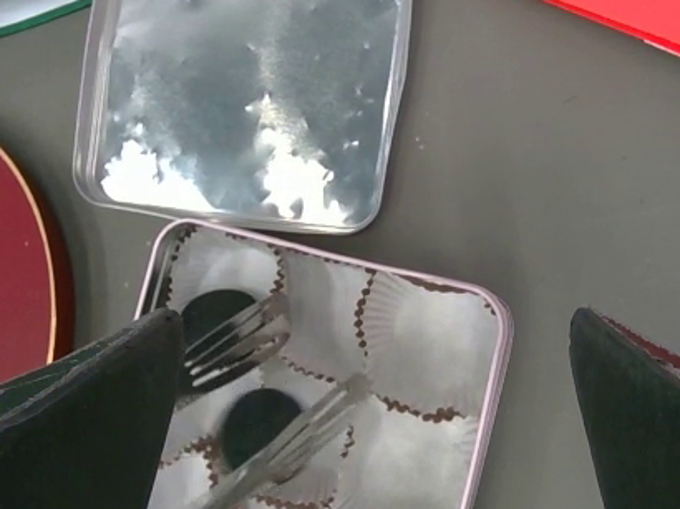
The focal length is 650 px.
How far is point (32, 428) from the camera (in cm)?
8.5
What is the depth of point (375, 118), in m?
0.360
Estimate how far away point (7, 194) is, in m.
0.420
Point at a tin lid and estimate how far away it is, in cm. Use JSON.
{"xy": [246, 70], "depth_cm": 37.3}
